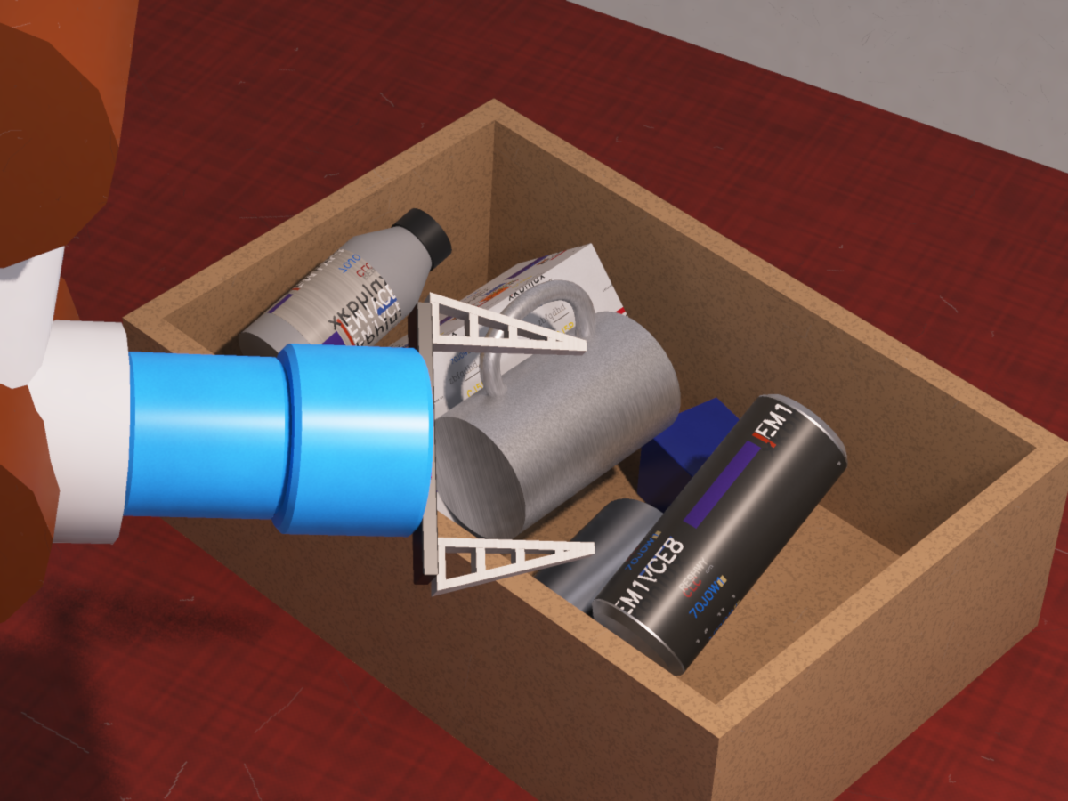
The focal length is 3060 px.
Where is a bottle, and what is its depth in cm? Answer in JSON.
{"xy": [354, 290], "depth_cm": 148.2}
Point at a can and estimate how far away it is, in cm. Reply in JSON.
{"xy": [722, 532], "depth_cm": 139.2}
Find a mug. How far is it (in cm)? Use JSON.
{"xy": [552, 417], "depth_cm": 143.3}
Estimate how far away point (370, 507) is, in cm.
111.2
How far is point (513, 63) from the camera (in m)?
1.856
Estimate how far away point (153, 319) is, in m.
1.480
